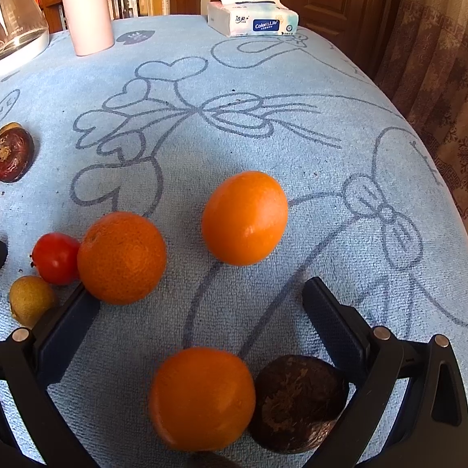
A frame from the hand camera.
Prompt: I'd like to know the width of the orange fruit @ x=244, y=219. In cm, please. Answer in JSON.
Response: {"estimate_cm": 3.5}

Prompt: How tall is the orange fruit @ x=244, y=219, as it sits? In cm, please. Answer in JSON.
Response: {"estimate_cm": 3.2}

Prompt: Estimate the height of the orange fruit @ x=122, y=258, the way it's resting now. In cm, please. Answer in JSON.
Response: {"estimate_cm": 3.2}

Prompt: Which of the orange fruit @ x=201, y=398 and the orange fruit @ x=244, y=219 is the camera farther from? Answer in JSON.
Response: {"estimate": "orange fruit @ x=244, y=219"}

